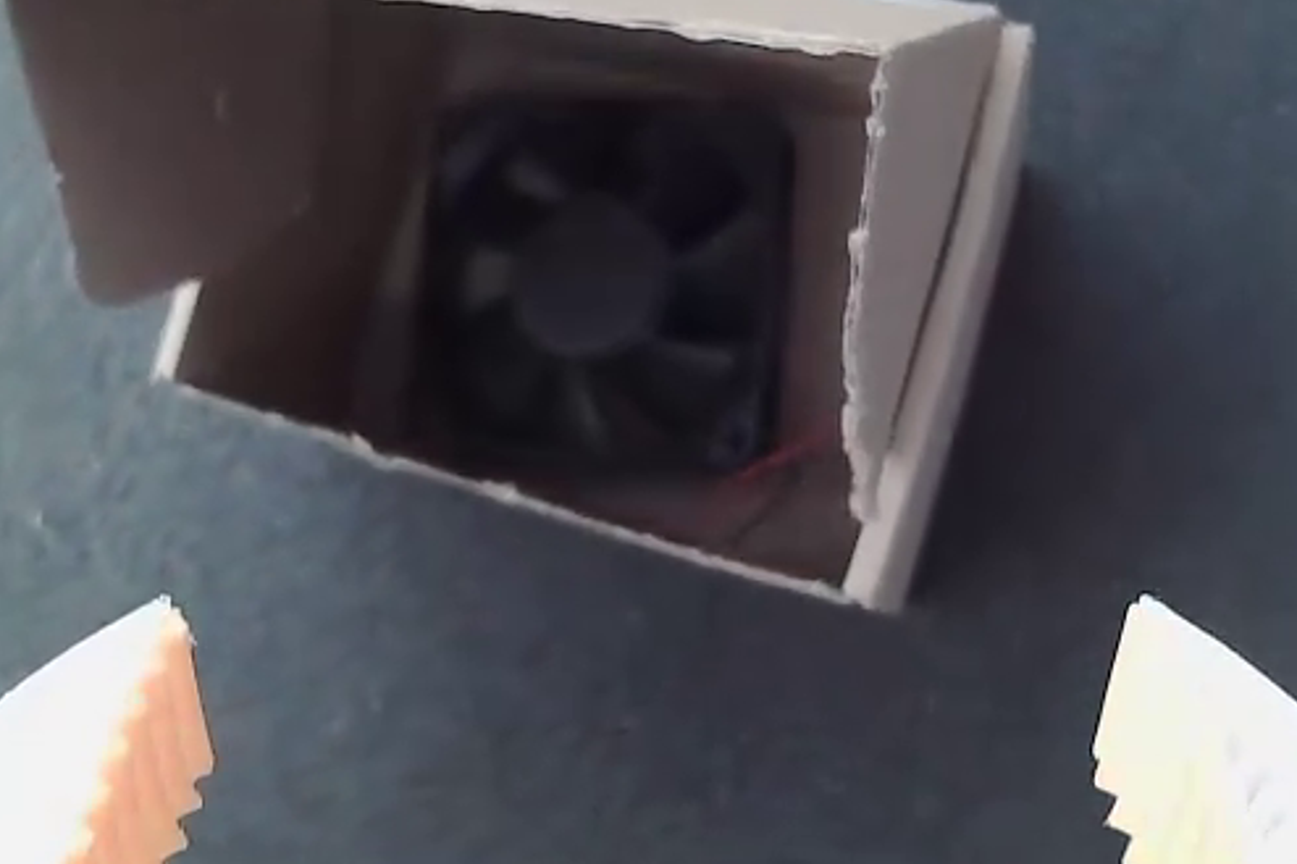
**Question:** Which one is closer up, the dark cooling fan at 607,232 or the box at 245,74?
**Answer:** the box

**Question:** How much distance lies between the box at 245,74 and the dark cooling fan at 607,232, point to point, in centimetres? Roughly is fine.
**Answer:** The distance is about 11 centimetres.

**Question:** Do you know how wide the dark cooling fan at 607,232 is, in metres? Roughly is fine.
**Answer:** Looks like 0.10 metres.

